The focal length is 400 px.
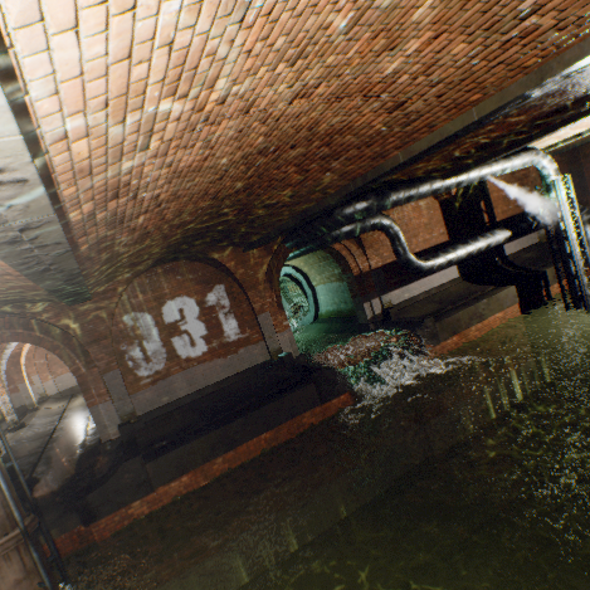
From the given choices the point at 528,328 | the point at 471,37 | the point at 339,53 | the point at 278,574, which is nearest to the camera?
the point at 339,53

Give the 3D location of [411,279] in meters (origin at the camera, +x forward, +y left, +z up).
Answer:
(16.60, -4.75, 0.57)

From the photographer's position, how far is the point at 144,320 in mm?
12049

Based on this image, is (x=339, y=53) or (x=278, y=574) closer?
(x=339, y=53)

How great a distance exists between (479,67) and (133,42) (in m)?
3.34

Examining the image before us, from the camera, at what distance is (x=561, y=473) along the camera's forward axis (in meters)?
12.0

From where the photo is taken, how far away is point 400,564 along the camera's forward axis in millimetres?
10463

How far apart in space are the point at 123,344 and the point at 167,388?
1877 millimetres

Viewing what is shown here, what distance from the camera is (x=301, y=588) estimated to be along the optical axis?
10.3 metres

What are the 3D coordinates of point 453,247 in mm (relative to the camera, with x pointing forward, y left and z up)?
(14327, -5512, 1623)

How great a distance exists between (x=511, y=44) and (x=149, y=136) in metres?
3.14

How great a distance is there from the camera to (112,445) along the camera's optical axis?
11.2 metres

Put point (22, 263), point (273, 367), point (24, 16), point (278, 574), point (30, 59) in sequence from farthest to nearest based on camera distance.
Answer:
1. point (273, 367)
2. point (278, 574)
3. point (22, 263)
4. point (30, 59)
5. point (24, 16)

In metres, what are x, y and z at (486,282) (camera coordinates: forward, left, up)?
(17.20, -8.01, 0.48)

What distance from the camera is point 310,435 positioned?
11067 mm

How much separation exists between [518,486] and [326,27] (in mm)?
13730

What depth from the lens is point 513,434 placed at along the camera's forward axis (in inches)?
559

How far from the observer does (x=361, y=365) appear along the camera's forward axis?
43.5 ft

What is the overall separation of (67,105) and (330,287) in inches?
663

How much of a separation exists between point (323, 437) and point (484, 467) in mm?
5669

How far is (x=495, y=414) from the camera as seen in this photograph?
14.9 m

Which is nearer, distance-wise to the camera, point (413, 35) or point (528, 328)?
point (413, 35)

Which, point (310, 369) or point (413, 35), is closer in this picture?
point (413, 35)
